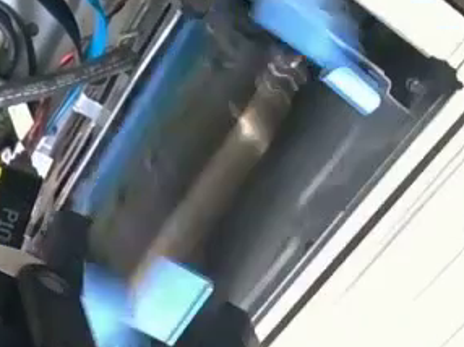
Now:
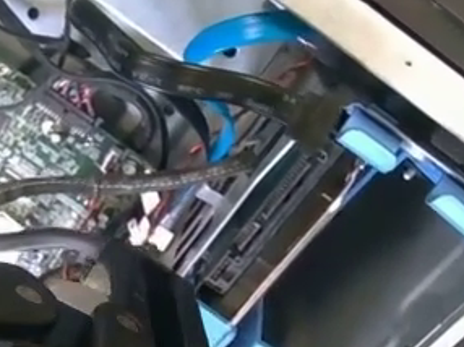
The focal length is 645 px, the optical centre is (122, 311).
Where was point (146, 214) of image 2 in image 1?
[20, 140]
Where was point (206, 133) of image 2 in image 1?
[78, 39]
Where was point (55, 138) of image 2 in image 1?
out of view
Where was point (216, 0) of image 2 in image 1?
out of view
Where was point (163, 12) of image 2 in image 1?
out of view
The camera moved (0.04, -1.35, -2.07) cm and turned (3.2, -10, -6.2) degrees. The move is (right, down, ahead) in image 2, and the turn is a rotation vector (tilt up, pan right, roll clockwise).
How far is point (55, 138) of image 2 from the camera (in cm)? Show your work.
Match in image 1: out of view, so can't triangulate
Depth by eye ≈ 33.3 cm
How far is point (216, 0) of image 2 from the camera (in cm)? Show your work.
Match in image 1: out of view, so can't triangulate
Depth by eye ≈ 21.9 cm
